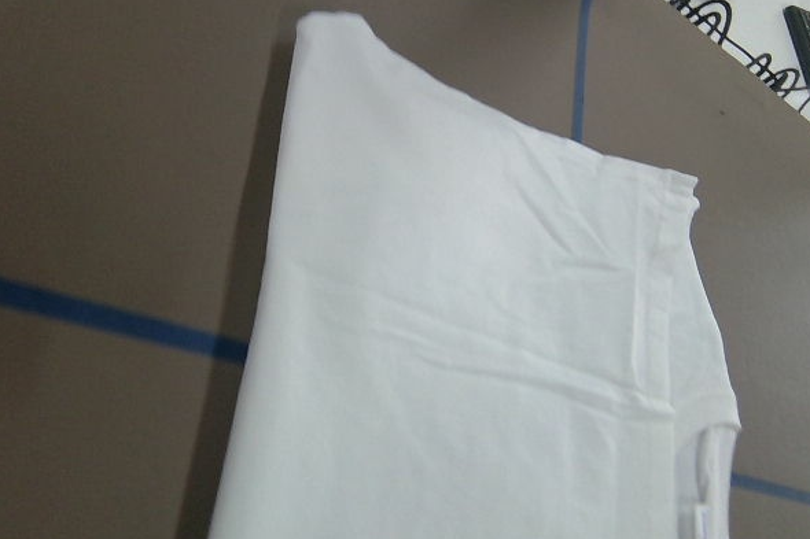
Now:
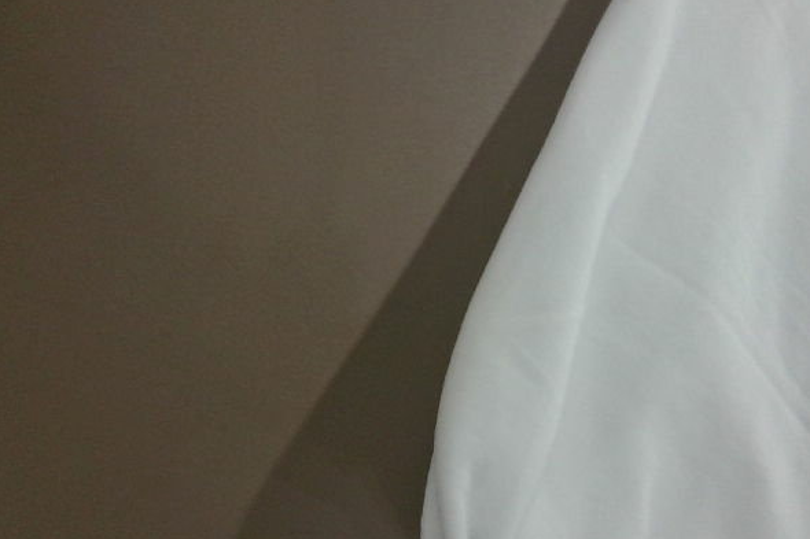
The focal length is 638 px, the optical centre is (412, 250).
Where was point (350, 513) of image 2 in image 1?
out of view
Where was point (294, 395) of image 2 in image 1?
out of view
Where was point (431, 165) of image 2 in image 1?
out of view
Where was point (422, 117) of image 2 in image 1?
out of view
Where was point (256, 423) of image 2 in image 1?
out of view
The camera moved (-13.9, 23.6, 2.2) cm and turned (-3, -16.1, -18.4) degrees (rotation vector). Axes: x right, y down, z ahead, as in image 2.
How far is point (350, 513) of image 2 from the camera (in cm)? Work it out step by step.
Same point in image 1: out of view, so can't triangulate
Depth by eye ≈ 18.1 cm
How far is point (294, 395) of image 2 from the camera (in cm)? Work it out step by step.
Same point in image 1: out of view, so can't triangulate
Depth by eye ≈ 17.7 cm
